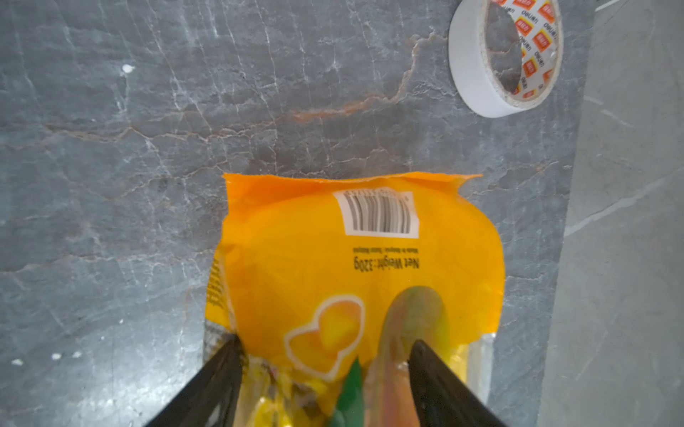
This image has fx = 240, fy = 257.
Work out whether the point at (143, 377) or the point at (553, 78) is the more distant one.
The point at (553, 78).
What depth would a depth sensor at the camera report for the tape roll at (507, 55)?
About 7.8 inches.
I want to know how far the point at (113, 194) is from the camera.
About 4.6 inches.
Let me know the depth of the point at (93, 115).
About 4.4 inches.
